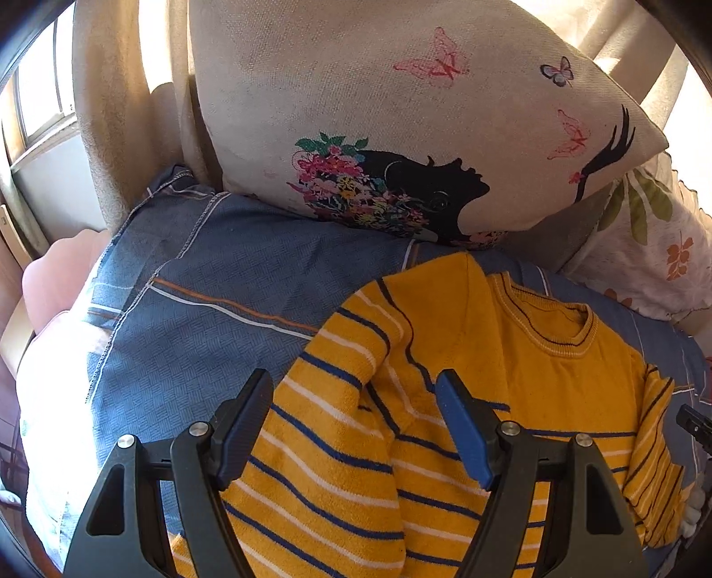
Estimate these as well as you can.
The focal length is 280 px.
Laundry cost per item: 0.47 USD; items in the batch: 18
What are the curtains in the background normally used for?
Covering windows and blocking light.

In the actual world, the point at (347, 358) is how far from the beige cushion located at (401, 115)?
0.152 meters

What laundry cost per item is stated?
The stated laundry cost is 0.47 USD per item.

What's the camera's distance to the point at (347, 288)?
0.237 meters

Which object, the blue bedspread located at (214, 320) or the beige cushion located at (401, 115), has more distance to the camera?
The blue bedspread

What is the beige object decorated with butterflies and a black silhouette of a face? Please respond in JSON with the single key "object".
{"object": "cushion"}

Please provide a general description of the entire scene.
A mustard-yellow garment with dark and pale stripes lies on blue fabric, with decorated cushions and light-coloured curtains behind it. Dark gripper jaws extend into the view from the bottom edge, and daylight enters through a window at the upper left.

